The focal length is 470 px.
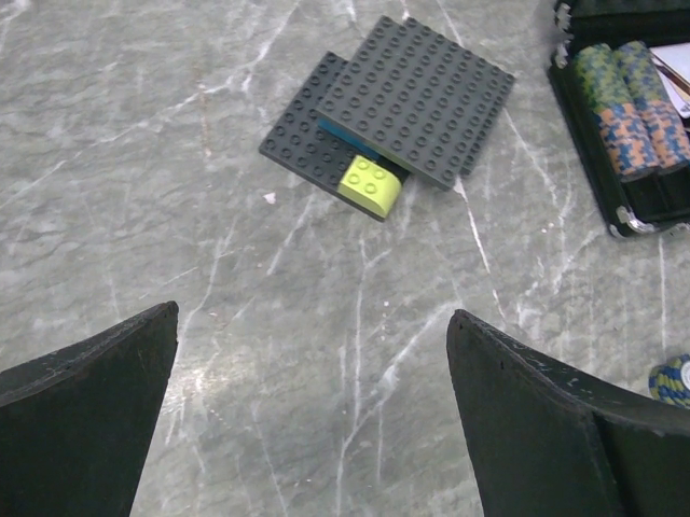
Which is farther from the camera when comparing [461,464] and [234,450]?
[461,464]

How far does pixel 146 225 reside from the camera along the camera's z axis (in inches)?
14.97

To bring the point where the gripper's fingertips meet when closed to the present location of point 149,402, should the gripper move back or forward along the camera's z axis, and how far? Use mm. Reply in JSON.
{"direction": "back", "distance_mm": 24}

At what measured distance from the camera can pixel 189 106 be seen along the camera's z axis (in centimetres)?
41.8

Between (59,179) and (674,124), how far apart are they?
1.836 feet

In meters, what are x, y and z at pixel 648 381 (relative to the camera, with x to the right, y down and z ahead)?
(0.272, 0.111, 0.423)

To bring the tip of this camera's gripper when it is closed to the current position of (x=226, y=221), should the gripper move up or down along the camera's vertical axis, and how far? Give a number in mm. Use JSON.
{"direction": "up", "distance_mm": 50}

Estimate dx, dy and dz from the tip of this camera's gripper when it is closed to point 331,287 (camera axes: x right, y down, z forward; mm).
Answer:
(-1, 6, 245)

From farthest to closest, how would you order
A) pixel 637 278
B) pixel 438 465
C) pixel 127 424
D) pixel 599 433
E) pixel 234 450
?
pixel 637 278 → pixel 438 465 → pixel 234 450 → pixel 127 424 → pixel 599 433

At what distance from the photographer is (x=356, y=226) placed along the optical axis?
16.28 inches

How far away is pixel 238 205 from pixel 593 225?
33.9 centimetres

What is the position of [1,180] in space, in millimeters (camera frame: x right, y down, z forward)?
(-282, -64, 369)

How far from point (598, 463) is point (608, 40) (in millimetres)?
537

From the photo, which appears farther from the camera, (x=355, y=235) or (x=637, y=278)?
(x=637, y=278)

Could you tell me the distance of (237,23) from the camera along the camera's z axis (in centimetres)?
45.2

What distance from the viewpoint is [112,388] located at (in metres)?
0.103

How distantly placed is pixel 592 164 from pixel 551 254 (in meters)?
0.106

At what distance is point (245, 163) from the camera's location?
0.412 metres

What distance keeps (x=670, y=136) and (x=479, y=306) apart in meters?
0.250

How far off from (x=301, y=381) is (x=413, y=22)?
0.364 metres

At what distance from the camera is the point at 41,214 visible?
1.206ft

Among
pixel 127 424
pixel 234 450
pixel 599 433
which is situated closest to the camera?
pixel 599 433

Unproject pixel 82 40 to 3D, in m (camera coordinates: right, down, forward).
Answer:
(-0.242, -0.201, 0.418)

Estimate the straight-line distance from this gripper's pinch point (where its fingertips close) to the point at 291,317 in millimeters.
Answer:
236

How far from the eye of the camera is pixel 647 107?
0.459 m

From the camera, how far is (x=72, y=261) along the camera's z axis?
14.25 inches

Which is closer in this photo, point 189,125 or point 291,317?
point 291,317
